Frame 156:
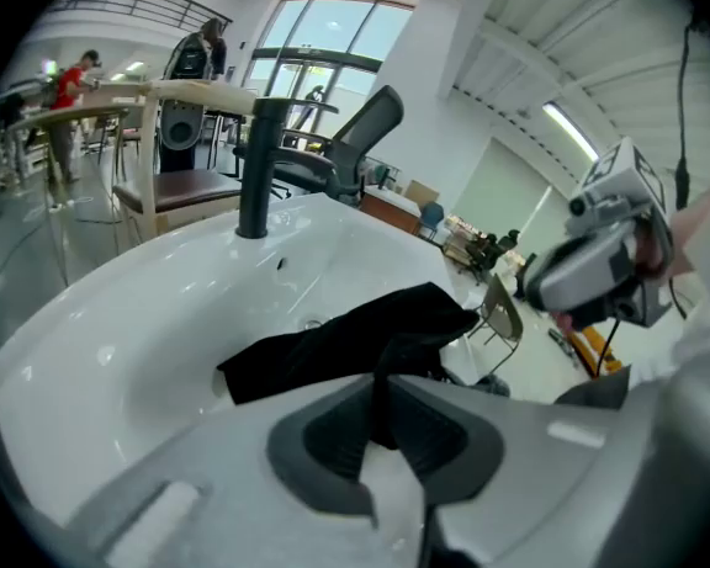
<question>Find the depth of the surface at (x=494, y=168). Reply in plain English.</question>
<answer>From the lens, the surface at (x=494, y=168) is about 2.83 m away.</answer>
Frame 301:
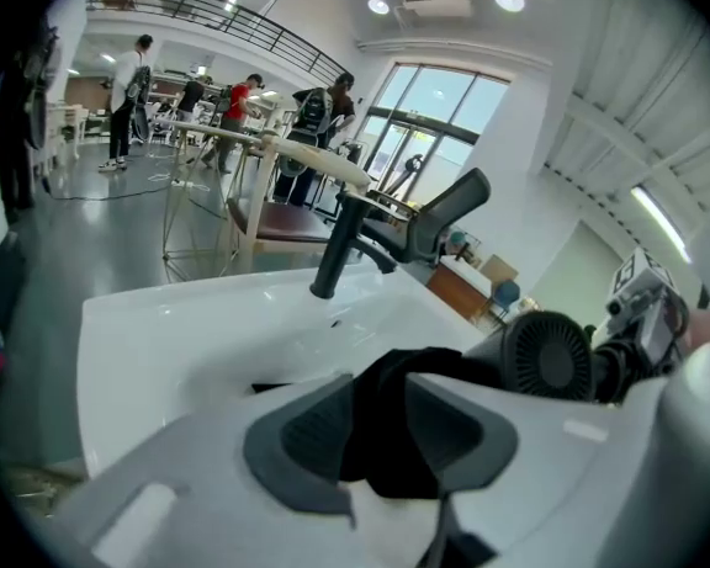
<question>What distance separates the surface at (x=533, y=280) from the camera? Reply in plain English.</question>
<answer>From where the picture was taken, the surface at (x=533, y=280) is about 2.64 m away.</answer>
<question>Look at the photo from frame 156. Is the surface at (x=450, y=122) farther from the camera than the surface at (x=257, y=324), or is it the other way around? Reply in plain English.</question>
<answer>Ranking the surface at (x=450, y=122) and the surface at (x=257, y=324) by depth, the farther comes out as the surface at (x=450, y=122).</answer>
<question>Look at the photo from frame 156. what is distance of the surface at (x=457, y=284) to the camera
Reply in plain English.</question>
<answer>By my estimate, the surface at (x=457, y=284) is 2.78 m from the camera.</answer>
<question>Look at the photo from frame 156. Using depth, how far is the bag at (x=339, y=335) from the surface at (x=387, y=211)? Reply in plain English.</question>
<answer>Straight-line distance, the bag at (x=339, y=335) to the surface at (x=387, y=211): 1.22 m.</answer>
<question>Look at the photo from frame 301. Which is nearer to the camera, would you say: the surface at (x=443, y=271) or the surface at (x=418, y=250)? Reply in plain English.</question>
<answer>The nearer to the camera, of the surface at (x=443, y=271) and the surface at (x=418, y=250), is the surface at (x=418, y=250).</answer>
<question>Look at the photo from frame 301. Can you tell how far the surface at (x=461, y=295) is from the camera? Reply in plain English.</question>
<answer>The surface at (x=461, y=295) sits 1.18 m from the camera.</answer>
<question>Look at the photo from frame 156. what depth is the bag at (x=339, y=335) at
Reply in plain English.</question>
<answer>The depth of the bag at (x=339, y=335) is 0.21 m.</answer>
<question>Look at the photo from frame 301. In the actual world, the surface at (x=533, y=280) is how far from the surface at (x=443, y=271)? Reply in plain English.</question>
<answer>distance from the surface at (x=533, y=280) to the surface at (x=443, y=271) is roughly 3.06 m</answer>
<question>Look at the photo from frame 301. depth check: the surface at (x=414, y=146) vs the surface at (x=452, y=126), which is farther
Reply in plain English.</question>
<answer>Of the two, the surface at (x=414, y=146) and the surface at (x=452, y=126), the farther is the surface at (x=414, y=146).</answer>
